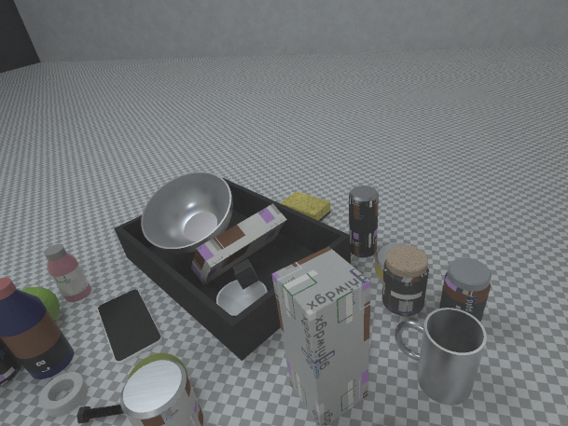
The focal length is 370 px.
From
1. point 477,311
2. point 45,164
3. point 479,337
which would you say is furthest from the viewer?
point 45,164

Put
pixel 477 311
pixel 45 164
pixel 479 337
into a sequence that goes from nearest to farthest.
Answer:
pixel 479 337
pixel 477 311
pixel 45 164

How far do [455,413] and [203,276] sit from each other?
0.438 meters

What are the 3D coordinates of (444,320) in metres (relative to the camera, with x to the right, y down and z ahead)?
(0.206, 0.138, 0.464)

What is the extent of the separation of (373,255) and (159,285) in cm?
40.2

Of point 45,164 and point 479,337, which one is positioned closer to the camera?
point 479,337

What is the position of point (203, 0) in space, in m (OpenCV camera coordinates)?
(-0.536, -1.435, 2.556)

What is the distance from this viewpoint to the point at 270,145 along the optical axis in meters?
1.224

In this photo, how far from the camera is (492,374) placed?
478 mm

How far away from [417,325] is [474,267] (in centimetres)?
12.6

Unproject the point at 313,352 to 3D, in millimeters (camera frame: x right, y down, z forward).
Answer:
(30, 140, 369)

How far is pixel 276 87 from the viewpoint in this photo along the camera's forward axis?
6.089 feet

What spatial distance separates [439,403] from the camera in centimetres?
45.6

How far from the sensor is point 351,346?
402mm

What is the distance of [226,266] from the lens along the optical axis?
0.683 m

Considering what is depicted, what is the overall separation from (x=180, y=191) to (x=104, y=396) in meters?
0.374

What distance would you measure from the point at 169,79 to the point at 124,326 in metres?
1.910

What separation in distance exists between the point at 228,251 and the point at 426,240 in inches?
15.35

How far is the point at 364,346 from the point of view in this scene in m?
0.417

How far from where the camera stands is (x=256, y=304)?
1.754 ft

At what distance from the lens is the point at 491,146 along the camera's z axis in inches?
41.44
